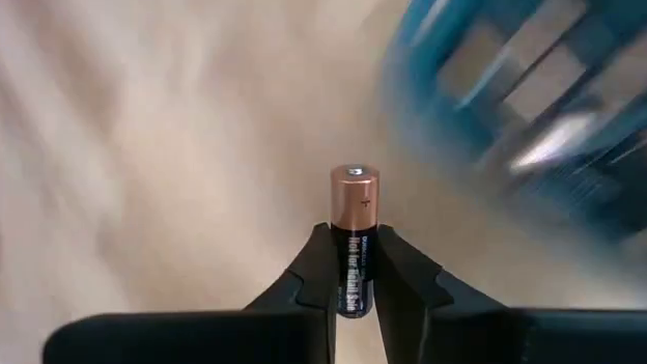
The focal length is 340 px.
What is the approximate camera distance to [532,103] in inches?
5.79

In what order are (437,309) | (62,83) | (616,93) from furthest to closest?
1. (62,83)
2. (616,93)
3. (437,309)

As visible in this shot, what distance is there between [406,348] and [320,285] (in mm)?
23

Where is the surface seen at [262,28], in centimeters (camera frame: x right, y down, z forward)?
(-3.2, -8.0, 17.7)

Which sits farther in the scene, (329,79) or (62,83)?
(62,83)

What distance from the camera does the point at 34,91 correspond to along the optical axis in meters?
0.22

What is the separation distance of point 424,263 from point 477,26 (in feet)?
0.41

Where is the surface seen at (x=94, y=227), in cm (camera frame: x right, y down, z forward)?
(-14.3, 2.9, 21.0)

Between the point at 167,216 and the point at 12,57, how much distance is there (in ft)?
0.49

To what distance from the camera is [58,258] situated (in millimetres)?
218

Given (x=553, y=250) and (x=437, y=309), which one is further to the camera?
(x=553, y=250)

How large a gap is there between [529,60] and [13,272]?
1.088 feet

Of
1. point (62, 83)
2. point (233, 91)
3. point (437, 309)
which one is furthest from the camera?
point (62, 83)

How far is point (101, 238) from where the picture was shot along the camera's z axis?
8.22 inches

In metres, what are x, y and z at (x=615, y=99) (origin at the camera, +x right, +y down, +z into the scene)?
(0.122, -0.035, 0.138)

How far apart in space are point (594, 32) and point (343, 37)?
10.7 centimetres

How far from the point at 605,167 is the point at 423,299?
13.1cm

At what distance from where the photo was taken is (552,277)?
14.8cm

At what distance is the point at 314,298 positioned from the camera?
62 mm

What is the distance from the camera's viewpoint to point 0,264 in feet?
0.76

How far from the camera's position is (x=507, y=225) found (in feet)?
0.50

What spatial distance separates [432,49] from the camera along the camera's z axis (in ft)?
0.51

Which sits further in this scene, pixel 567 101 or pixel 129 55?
pixel 129 55
